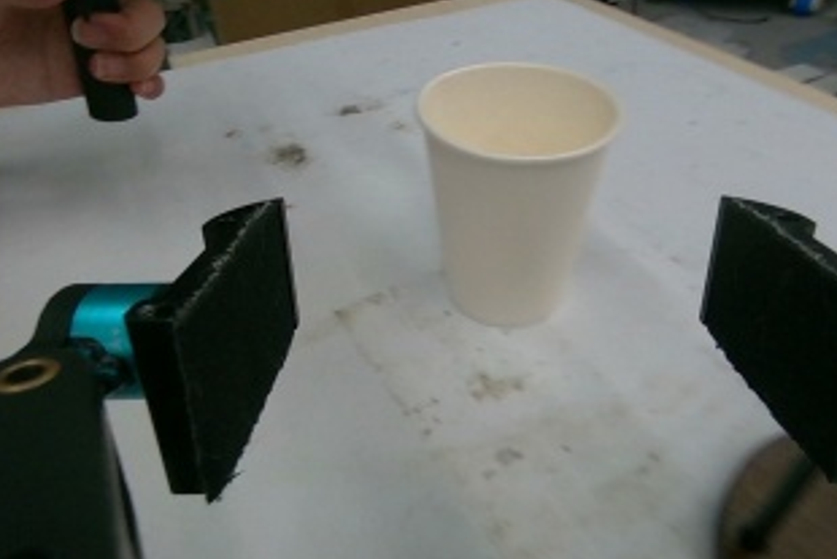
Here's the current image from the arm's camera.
Please work out how wide the cup is. Reply in plain English. -> Looks like 57 millimetres.
how long is the thing, the cup
Reply in plain English. -> About 109 millimetres.
